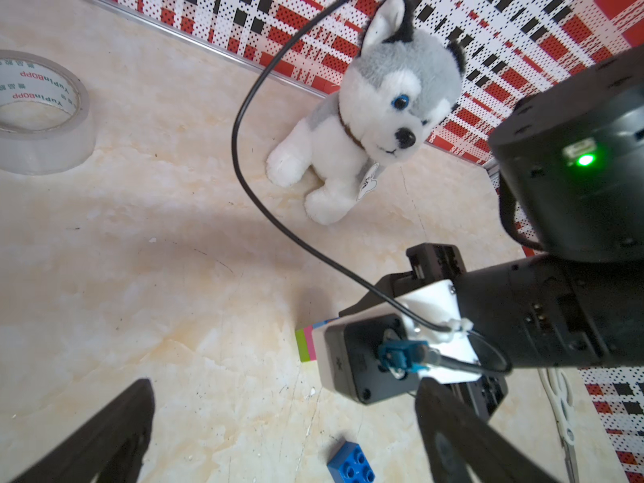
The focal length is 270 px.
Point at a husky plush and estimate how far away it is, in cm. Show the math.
Position in the image: (366, 128)
Opposite edges: (338, 91), (416, 150)
Size in pixels = sqrt((416 - 338)^2 + (150 - 91)^2) = 98 px
True size ≈ 9.7 cm
Distance from the camera = focal length * true size / size in pixels = 270 * 9.7 / 98 = 26.7 cm
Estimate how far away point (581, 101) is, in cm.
10.3
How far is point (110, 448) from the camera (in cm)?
7.5
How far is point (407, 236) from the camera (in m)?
0.465
